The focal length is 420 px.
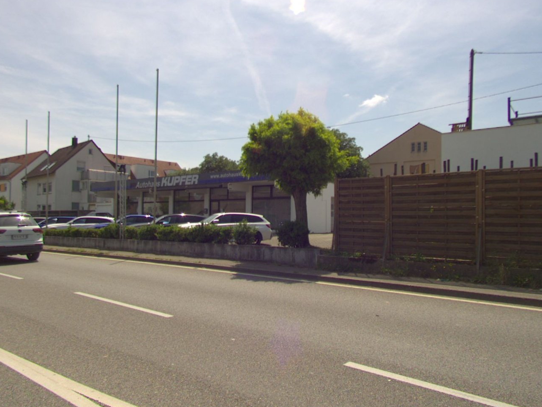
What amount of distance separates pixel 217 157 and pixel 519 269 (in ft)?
194

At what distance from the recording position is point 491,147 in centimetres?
1894

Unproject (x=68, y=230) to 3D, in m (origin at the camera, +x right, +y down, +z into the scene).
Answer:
(-9.95, 1.29, 20.14)

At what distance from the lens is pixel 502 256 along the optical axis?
8.29 m

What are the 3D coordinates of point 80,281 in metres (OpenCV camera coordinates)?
(-4.49, 1.79, 9.70)

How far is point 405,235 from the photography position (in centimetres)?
944

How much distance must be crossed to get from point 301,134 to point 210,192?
2074cm

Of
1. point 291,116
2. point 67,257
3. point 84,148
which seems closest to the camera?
point 291,116

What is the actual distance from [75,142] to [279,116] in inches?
2069

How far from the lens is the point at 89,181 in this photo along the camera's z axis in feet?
174

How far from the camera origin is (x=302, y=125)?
11.3 metres

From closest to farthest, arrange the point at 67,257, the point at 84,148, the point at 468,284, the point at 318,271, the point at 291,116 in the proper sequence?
the point at 468,284
the point at 318,271
the point at 291,116
the point at 67,257
the point at 84,148

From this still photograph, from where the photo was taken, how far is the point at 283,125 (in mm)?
11346

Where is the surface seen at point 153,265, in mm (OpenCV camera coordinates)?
(-3604, 1825, 12666)

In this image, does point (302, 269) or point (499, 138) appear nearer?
point (302, 269)

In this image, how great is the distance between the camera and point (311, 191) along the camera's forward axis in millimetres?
12509

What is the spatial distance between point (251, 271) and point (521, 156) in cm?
1393

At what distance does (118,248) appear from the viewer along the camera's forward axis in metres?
17.0

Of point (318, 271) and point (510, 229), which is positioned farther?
point (318, 271)

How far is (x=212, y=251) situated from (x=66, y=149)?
2129 inches

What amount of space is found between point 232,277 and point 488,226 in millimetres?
5533

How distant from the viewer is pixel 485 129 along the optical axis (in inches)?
754

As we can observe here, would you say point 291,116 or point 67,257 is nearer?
point 291,116
